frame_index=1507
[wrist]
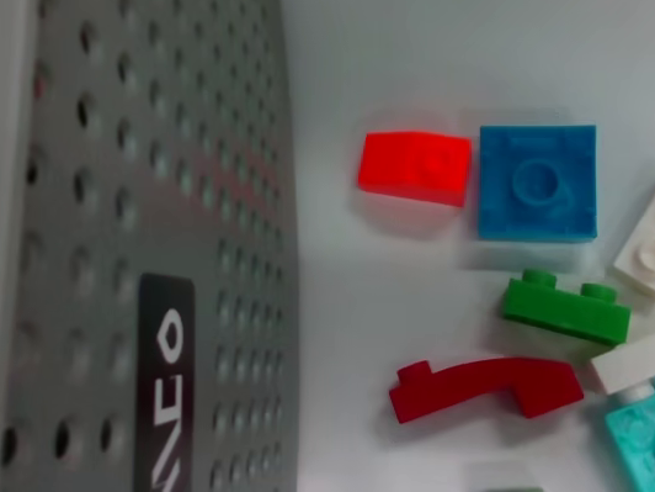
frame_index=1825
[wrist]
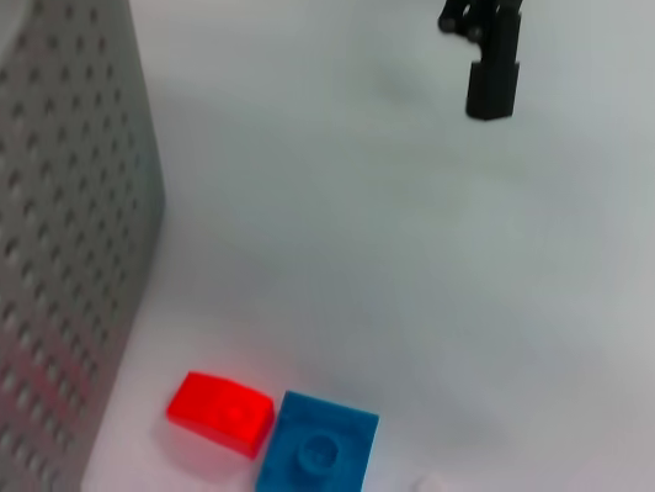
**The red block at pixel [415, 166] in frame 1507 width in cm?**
2.1 cm

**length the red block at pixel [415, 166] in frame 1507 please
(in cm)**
3.3 cm

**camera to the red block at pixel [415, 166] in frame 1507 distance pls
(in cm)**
21.1 cm

